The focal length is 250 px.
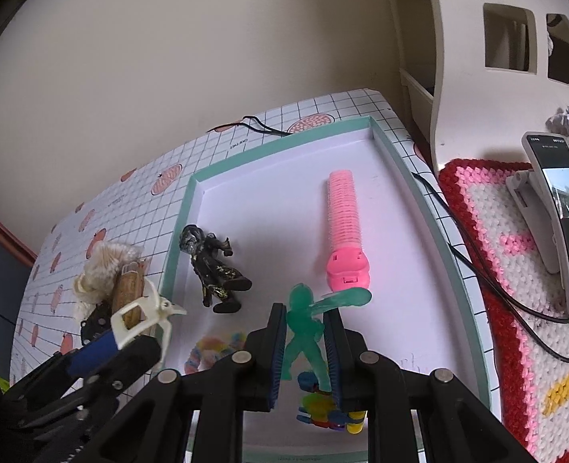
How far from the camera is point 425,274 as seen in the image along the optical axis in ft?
0.510

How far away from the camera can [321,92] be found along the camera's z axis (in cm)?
43.8

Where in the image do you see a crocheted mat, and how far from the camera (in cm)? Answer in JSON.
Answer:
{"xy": [510, 284], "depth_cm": 13.0}

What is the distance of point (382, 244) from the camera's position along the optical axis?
0.597 ft

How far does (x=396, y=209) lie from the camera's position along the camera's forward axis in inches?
7.68

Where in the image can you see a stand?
(539, 222)

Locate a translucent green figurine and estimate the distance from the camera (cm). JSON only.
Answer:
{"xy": [304, 324], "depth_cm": 11.6}

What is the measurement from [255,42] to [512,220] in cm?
48.0

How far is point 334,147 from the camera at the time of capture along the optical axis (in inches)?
10.50

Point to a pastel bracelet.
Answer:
(214, 348)

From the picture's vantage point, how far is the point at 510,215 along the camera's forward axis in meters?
0.161

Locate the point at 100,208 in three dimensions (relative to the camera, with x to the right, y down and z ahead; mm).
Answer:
(-446, -62, 472)

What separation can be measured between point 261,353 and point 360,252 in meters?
0.100

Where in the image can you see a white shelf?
(498, 44)

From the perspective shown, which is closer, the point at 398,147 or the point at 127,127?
the point at 398,147

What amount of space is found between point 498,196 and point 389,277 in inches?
6.05

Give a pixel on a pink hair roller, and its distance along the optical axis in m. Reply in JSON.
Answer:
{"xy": [344, 224], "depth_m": 0.174}

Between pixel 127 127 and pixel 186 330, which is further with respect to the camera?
pixel 127 127

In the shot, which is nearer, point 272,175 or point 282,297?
point 282,297

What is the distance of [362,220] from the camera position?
20.1 centimetres

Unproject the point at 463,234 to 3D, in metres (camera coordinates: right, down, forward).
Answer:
(0.148, 0.000, 0.166)

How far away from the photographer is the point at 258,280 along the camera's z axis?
0.202 m

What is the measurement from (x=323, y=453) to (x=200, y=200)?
0.951ft
